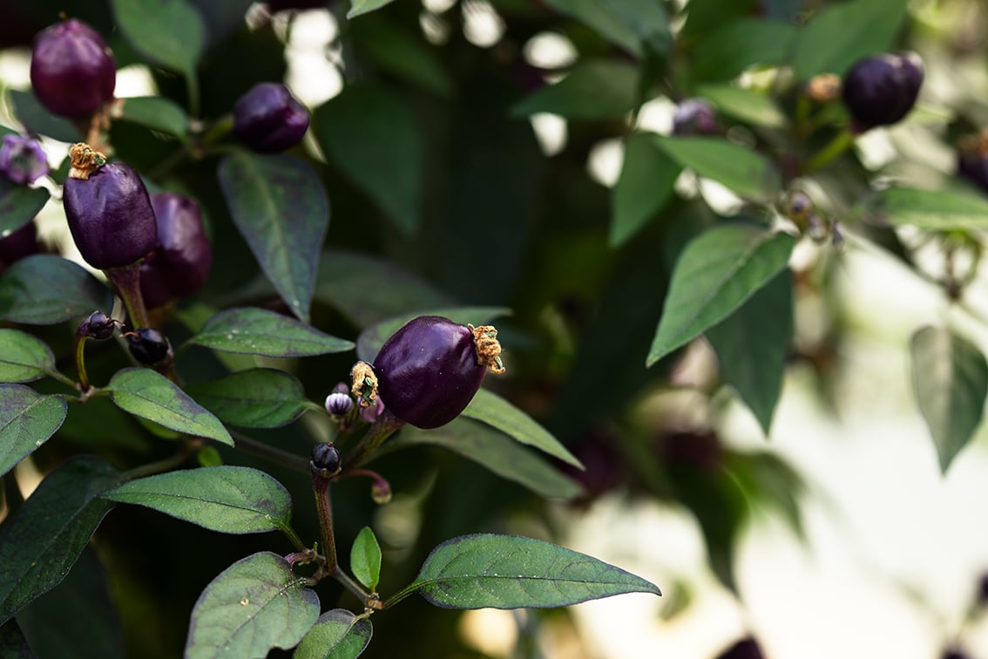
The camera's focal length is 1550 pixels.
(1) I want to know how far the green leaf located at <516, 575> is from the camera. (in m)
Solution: Approximately 0.253 metres.
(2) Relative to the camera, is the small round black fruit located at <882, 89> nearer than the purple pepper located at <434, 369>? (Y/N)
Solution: N
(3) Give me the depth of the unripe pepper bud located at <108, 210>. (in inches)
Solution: Looks like 10.7 inches.
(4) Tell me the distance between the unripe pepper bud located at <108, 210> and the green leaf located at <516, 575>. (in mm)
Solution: Somewhere around 95 millimetres.
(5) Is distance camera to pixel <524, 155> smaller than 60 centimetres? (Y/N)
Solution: Y
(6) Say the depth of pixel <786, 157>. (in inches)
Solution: Close to 15.2 inches.
